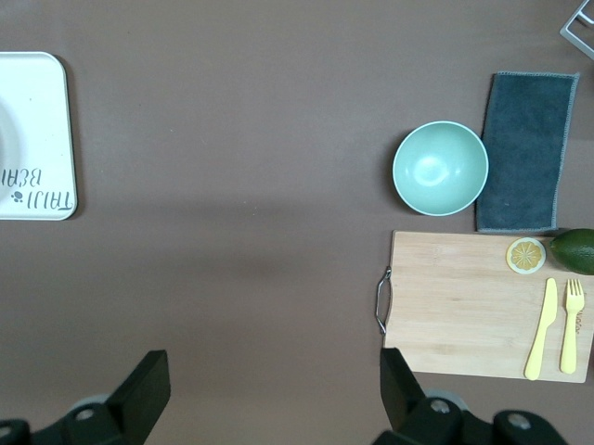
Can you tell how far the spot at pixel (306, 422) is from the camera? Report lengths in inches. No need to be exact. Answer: 25in
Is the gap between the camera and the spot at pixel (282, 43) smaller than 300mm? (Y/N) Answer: N
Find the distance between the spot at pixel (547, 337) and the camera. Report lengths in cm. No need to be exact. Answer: 57cm
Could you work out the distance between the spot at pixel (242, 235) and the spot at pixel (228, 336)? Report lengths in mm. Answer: 178mm
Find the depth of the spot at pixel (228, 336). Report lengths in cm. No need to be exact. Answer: 62cm
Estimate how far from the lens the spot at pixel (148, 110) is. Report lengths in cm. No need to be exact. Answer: 57cm
